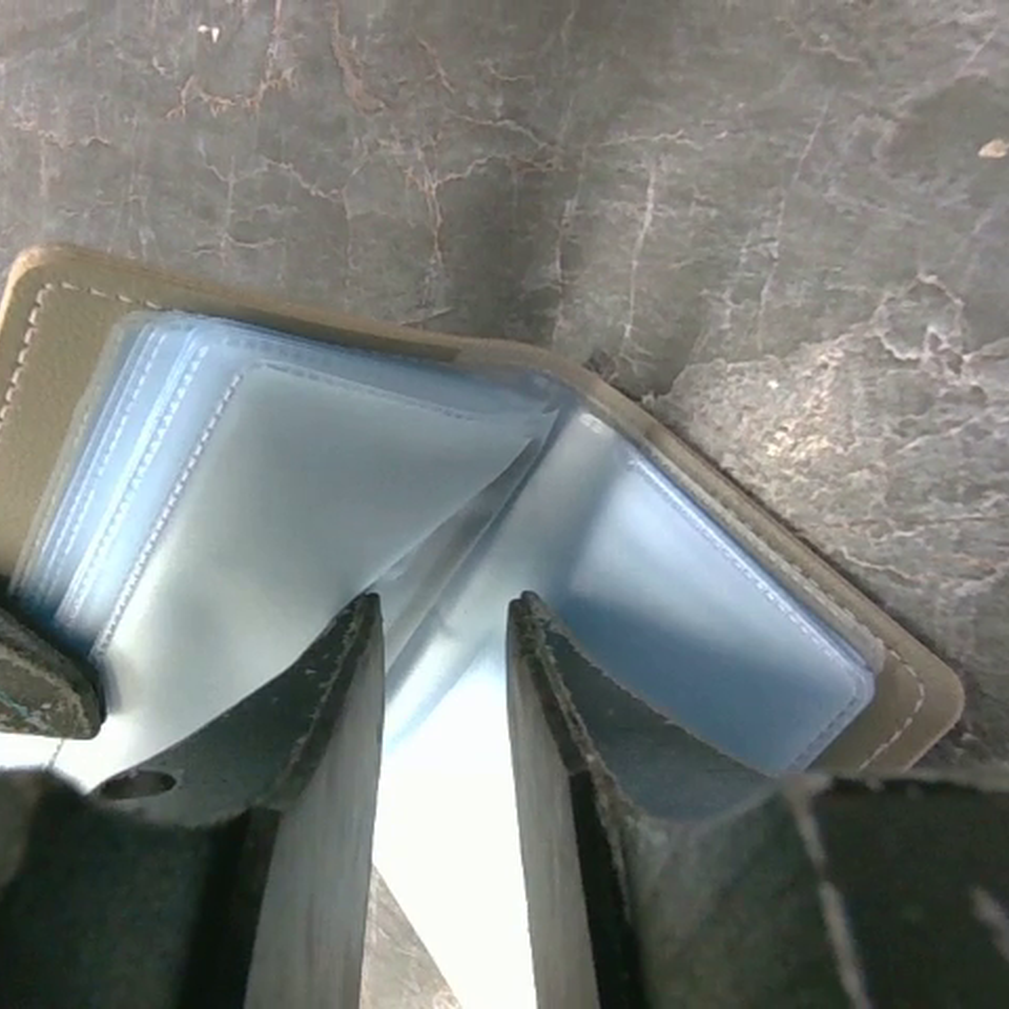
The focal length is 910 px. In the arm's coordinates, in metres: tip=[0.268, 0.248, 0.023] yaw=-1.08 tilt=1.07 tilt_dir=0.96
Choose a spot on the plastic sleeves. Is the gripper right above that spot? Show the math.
Plastic sleeves: at (345, 442)
Where the gripper would land: (479, 605)
Error right in the picture: about 0.005 m (measured parallel to the ground, though from here the point appears left of the landing spot)
Error up in the picture: about 0.026 m
Picture right, in the arm's axes = (cos(yaw), sin(yaw)) = (cos(-1.08), sin(-1.08)) = (0.471, -0.882)
Picture up, in the arm's axes = (-sin(yaw), cos(yaw)) = (0.882, 0.471)
Move = error right * picture right + error up * picture up = 0.005 * (0.471, -0.882) + 0.026 * (0.882, 0.471) = (0.025, 0.008) m
Target = tip + move = (0.268, 0.248) + (0.025, 0.008) = (0.293, 0.256) m
Length of the move = sqrt(0.025^2 + 0.008^2) = 0.026 m
Lined up (within 0.02 m)? 0.026 >= 0.02, so no
